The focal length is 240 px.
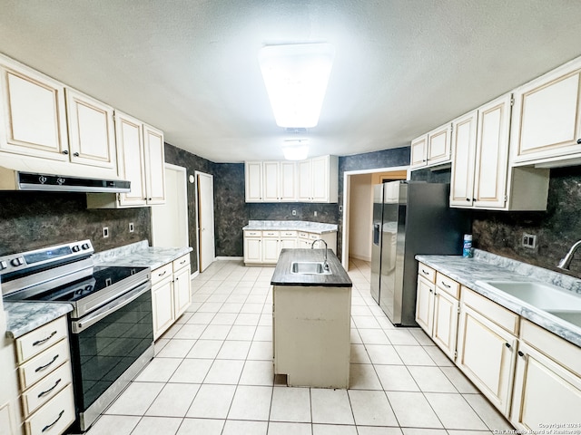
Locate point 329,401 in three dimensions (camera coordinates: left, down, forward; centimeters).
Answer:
(-29, 138, 178)

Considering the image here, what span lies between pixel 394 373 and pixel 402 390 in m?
0.18

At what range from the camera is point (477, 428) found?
5.14 ft

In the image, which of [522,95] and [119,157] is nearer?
[522,95]

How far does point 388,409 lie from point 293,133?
297 cm

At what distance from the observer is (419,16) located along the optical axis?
1088mm

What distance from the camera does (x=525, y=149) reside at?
172cm

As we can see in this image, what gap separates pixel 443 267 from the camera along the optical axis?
219 cm

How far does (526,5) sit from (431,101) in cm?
104

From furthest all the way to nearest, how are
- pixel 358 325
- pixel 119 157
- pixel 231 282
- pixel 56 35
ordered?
pixel 231 282 → pixel 358 325 → pixel 119 157 → pixel 56 35

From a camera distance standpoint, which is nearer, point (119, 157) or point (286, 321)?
point (286, 321)

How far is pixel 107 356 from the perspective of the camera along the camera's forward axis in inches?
67.3

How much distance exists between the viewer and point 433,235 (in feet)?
8.63

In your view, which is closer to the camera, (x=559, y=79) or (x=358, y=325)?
(x=559, y=79)

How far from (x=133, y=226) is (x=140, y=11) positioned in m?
2.48

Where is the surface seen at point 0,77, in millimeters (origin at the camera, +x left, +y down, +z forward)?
(1682, -813, 1376)

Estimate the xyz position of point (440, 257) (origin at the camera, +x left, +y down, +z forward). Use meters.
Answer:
(-1.62, 0.44, 2.56)

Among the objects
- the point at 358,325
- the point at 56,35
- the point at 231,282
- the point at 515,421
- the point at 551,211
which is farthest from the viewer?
the point at 231,282

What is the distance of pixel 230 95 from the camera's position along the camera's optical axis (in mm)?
1934

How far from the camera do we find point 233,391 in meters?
1.85

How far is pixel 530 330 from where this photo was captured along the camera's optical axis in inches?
53.3

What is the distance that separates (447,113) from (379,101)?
0.82m

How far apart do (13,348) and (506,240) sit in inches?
140
